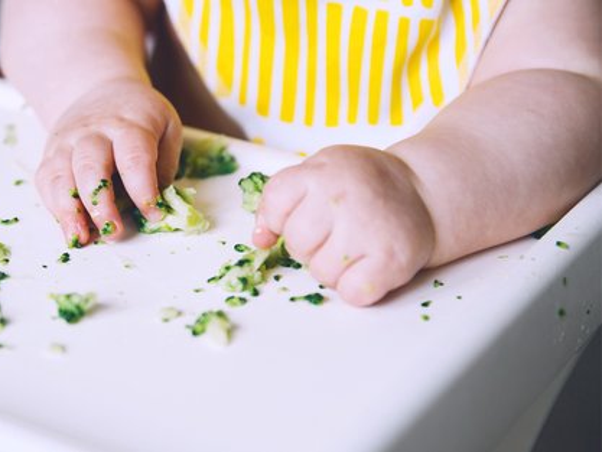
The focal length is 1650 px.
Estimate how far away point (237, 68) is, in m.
0.718
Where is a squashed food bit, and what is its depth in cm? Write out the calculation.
Position in the image: (175, 214)
Opposite edges: (136, 218), (202, 214)
Apparent size = √((202 − 136)² + (218 − 214)²) = 66 px
True size ≈ 2.3 cm
Distance from the camera = focal length × true size / apparent size = 1650 × 2.3 / 66 = 57.5 cm
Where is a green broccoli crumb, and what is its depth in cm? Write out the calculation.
Position in the image: (205, 159)
Opposite edges: (179, 162), (234, 156)
Apparent size = √((234 − 179)² + (162 − 156)²) = 55 px
True size ≈ 2.0 cm
Distance from the camera = focal length × true size / apparent size = 1650 × 2.0 / 55 = 60.0 cm
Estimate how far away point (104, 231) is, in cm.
55.3
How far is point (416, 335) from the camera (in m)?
0.496
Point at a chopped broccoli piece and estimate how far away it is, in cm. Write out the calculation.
Position in the image: (253, 269)
Opposite edges: (208, 282), (288, 253)
Apparent size = √((288 − 208)² + (282 − 253)²) = 85 px
True size ≈ 2.7 cm
Distance from the camera = focal length × true size / apparent size = 1650 × 2.7 / 85 = 52.4 cm
